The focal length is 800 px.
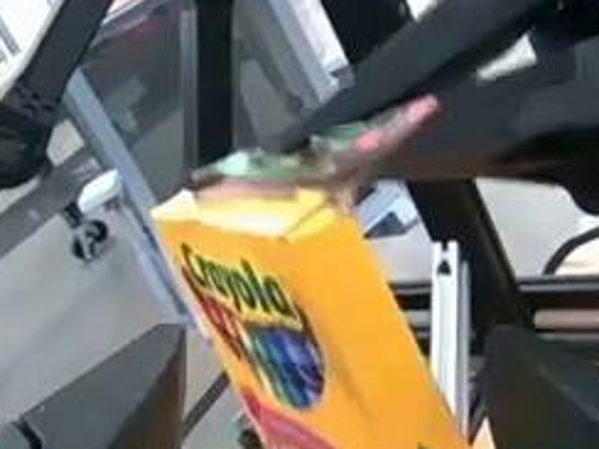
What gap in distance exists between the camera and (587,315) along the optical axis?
577 mm

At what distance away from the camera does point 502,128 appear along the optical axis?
0.477 ft

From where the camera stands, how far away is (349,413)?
4.31 inches

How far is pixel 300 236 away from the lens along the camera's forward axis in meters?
0.104

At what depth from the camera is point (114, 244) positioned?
3495 mm

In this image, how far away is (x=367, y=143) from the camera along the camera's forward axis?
13.9 centimetres

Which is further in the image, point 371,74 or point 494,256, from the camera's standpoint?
point 494,256

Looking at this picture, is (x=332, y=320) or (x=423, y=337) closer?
(x=332, y=320)

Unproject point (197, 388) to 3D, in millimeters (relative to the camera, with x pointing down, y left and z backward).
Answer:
(516, 322, -2492)

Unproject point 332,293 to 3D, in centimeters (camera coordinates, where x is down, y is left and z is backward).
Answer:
(0.9, -0.4, -10.3)

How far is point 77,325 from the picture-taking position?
3195 mm

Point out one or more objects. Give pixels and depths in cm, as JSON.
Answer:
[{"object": "box", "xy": [320, 364], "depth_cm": 11.1}]

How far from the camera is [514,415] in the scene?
0.096 meters

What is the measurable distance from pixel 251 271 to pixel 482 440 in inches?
18.20

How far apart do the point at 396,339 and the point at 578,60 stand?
0.070 metres

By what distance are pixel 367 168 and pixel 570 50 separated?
1.68 inches

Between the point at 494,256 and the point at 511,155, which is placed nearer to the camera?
the point at 511,155

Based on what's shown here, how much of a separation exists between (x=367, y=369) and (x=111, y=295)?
329.5 cm
